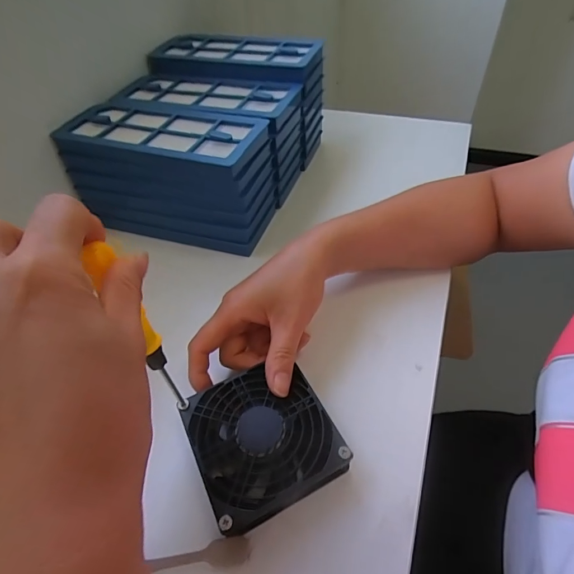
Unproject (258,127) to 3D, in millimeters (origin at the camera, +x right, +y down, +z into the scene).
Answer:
(-28, -158, 377)

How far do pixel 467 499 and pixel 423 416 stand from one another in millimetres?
234

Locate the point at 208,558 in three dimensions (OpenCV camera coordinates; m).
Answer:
(-0.046, 0.161, 0.226)

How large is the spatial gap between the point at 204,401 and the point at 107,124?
0.305 metres

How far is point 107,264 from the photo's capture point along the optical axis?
0.188 meters

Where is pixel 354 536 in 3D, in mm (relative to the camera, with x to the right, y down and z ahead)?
(43, 158, 242)

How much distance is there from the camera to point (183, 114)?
1.312ft

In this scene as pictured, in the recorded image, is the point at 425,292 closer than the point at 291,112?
Yes

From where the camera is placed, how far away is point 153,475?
278 millimetres

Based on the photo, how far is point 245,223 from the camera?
384mm

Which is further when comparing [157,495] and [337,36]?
[337,36]

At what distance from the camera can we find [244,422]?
10.42 inches

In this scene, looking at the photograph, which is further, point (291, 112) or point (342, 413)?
point (291, 112)

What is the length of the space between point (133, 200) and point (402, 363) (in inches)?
12.49

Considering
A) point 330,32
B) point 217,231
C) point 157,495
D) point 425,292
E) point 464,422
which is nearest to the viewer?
point 157,495

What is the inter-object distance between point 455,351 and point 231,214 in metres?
0.300

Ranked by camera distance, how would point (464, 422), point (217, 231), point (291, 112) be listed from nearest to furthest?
point (217, 231)
point (291, 112)
point (464, 422)

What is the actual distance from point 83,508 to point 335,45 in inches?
58.93

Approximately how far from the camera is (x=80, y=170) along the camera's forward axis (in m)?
0.399

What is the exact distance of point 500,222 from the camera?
0.358 m

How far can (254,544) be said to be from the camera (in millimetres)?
237

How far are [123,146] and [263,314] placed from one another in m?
0.216

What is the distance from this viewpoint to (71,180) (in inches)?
16.28
